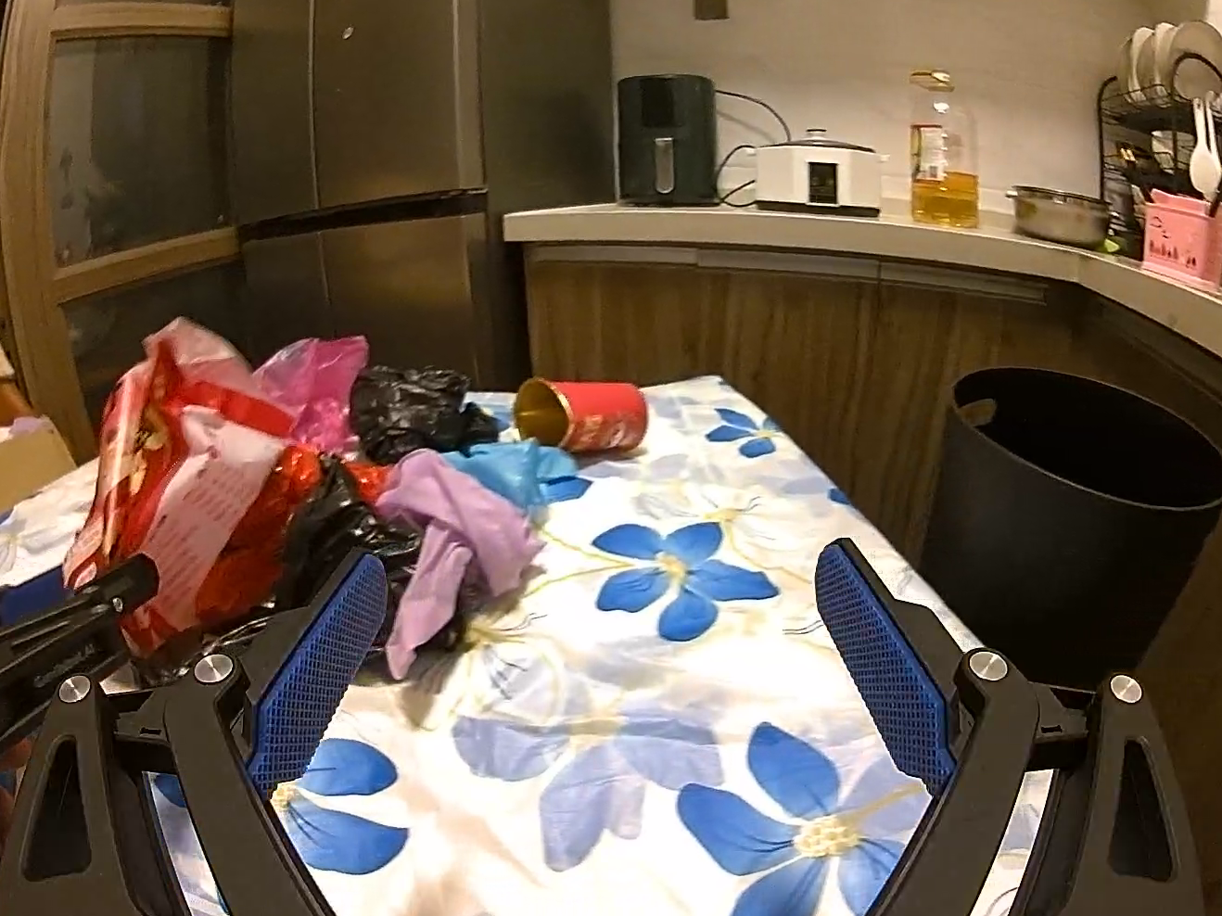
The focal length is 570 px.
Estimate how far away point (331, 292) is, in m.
1.028
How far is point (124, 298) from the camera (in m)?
0.908
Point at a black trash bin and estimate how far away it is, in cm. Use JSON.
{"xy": [1073, 515], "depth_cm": 19.9}
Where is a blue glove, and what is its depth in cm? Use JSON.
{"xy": [524, 469], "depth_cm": 27.9}
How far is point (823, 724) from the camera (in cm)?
18.2
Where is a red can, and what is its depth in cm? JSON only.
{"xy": [589, 417], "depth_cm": 38.5}
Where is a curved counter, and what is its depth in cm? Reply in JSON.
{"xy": [979, 246], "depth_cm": 68.4}
